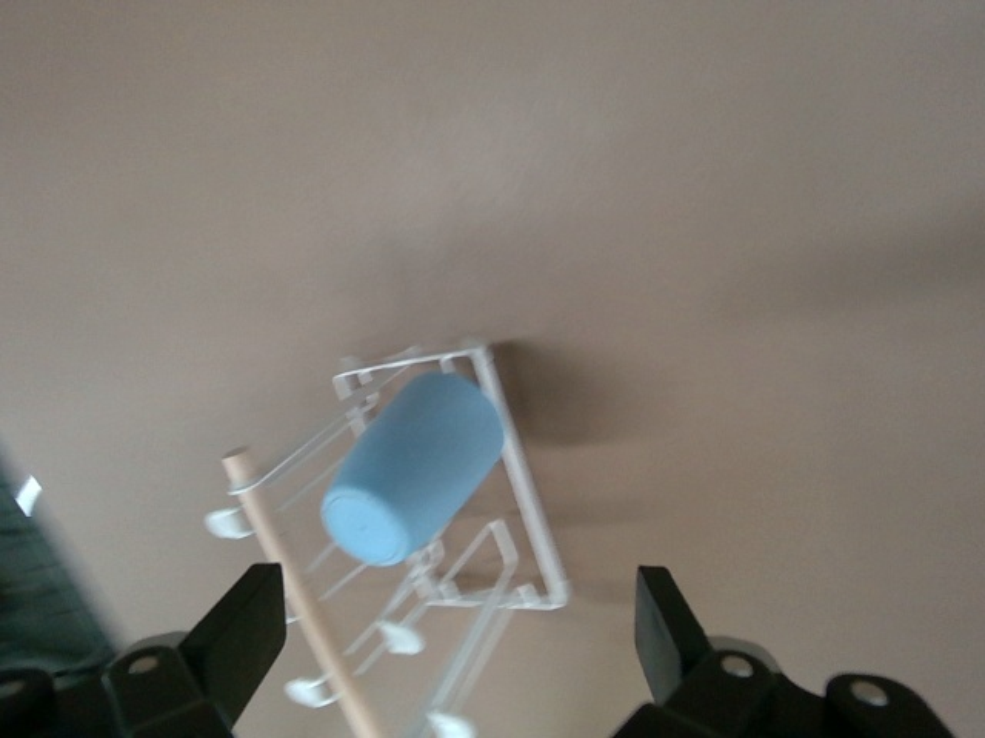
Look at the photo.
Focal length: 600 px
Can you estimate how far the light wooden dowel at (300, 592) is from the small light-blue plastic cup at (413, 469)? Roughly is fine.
99 mm

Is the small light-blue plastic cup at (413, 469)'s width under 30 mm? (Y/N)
N

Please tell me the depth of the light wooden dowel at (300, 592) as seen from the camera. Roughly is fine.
330 mm

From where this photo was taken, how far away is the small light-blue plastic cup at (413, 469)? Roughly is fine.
312 mm

